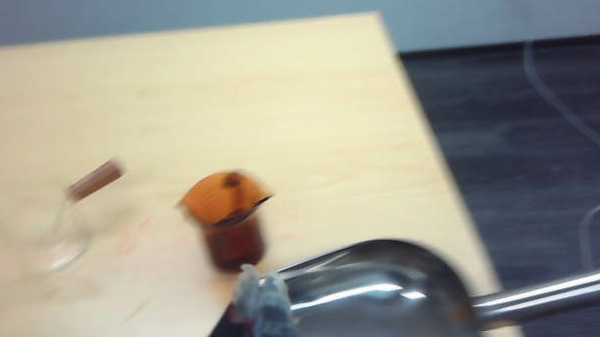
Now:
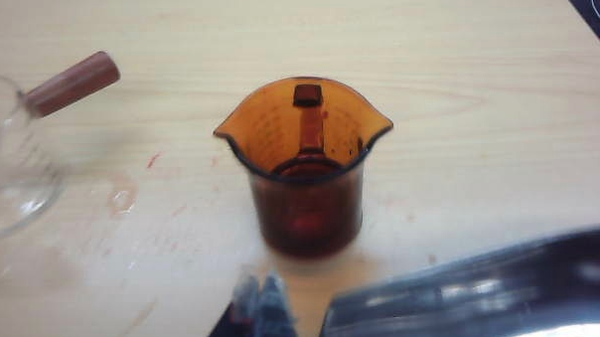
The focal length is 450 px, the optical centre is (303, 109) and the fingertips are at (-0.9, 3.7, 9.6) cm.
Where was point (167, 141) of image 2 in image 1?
[153, 211]
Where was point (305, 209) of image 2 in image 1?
[230, 242]
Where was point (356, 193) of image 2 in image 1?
[257, 232]
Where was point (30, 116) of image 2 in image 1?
[74, 200]
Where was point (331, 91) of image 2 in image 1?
[243, 179]
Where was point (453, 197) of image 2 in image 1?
[320, 233]
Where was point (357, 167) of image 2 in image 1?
[251, 217]
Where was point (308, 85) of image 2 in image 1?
[231, 176]
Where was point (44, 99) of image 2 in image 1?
[79, 190]
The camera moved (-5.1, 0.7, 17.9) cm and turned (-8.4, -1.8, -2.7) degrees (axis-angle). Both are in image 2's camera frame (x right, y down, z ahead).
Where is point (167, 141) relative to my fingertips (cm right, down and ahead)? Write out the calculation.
Match in image 1: (153, 211)
Lens distortion: small
Corrected for the turn = (153, 211) rotated by (8.4, 1.8, 2.7) degrees = (169, 136)
Disparity in y = 136 − 141 = -5 px, too small to triangulate
Estimated depth ≈ 26.2 cm
Right of the camera = (x − centre x) × depth / focal length = (167 − 303) × 26.2 / 450 = -7.9 cm
Down from the camera = (y − centre y) × depth / focal length = (141 − 109) × 26.2 / 450 = 1.9 cm
From the fingertips = (right, down, depth) − fingertips = (-7.9, 1.9, 26.2) − (-0.9, 3.7, 9.6) = (-7.0, -1.8, 16.6) cm
Between the fingers? no
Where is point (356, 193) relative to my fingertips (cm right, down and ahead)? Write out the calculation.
Match in image 1: (257, 232)
Lens distortion: small
Corrected for the turn = (257, 232) rotated by (8.4, 1.8, 2.7) degrees = (268, 161)
Disparity in x = 268 − 356 = -88 px
Pixels from centre = 268 − 303 = -35 px
Depth = (focal length × move right − pixels from centre × move ahead) / disparity = (450 × (-5.1) − (-35) × 17.9) / (-88) = (-2295 − (-626.5)) / (-88) = -1668.5 / (-88) = 19.0 cm
Right of the camera = (x − centre x) × depth / focal length = (356 − 303) × 19.0 / 450 = 2.2 cm
Down from the camera = (y − centre y) × depth / focal length = (193 − 109) × 19.0 / 450 = 3.5 cm
From the fingertips = (right, down, depth) − fingertips = (2.2, 3.5, 19.0) − (-0.9, 3.7, 9.6) = (3.1, -0.2, 9.4) cm
Between the fingers? no
